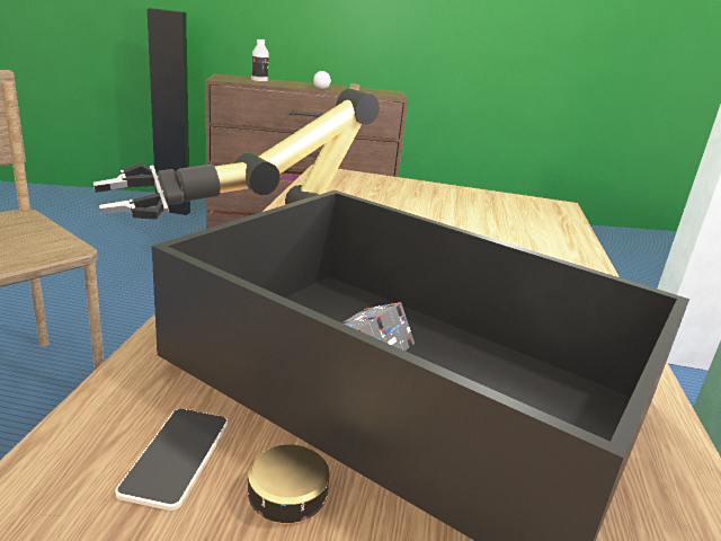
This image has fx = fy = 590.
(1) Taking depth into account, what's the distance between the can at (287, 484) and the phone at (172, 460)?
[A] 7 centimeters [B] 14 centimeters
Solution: B
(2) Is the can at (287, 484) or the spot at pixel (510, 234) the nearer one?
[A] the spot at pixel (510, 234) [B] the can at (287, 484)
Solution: B
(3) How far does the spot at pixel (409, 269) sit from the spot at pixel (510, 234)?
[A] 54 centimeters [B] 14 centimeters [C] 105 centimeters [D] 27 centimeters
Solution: A
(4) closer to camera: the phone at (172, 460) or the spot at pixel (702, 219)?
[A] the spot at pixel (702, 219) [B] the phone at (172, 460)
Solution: B
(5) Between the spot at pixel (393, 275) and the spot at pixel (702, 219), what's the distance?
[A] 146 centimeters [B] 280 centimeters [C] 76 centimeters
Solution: A
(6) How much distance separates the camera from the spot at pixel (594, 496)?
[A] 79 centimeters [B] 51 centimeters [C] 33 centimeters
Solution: B
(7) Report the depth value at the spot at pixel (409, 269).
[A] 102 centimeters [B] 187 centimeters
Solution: A
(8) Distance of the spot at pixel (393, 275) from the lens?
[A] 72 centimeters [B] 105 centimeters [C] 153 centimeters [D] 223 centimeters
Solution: B
